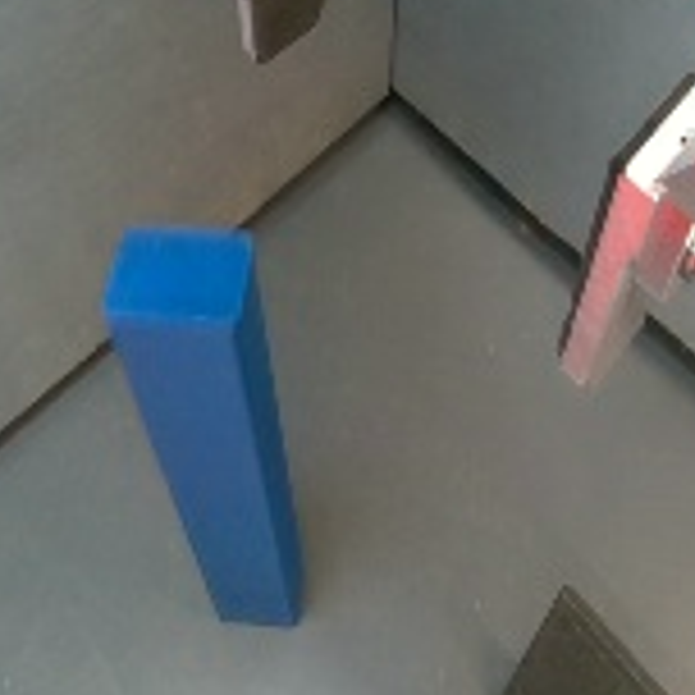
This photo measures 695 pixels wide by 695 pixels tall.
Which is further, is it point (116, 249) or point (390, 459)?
point (116, 249)

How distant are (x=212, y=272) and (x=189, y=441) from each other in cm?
4.3

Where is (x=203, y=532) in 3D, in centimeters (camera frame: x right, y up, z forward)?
(-4.6, -4.4, 23.4)

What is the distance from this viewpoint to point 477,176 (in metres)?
0.388

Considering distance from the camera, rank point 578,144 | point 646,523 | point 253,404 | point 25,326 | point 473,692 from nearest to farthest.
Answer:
1. point 253,404
2. point 473,692
3. point 646,523
4. point 25,326
5. point 578,144

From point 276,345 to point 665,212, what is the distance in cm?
25.7

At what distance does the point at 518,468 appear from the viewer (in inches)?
12.27

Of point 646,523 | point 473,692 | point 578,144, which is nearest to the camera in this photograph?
point 473,692

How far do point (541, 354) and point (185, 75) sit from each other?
19.9 cm

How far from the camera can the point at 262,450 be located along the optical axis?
0.666 ft

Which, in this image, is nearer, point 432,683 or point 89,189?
point 432,683

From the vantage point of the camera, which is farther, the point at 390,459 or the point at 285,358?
the point at 285,358

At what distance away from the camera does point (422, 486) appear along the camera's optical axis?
1.017 ft

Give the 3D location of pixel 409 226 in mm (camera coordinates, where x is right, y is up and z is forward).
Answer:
(33, 48, 373)

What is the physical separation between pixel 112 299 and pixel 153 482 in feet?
0.525

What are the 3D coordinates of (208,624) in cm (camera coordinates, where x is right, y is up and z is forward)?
(-5.5, -8.2, 28.8)

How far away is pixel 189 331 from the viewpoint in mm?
164

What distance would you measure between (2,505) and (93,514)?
0.040m

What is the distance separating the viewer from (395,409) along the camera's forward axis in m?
0.327

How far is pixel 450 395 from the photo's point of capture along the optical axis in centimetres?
32.9

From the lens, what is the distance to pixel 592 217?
1.139 feet

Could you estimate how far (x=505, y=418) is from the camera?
323mm

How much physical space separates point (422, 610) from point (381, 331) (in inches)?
4.08
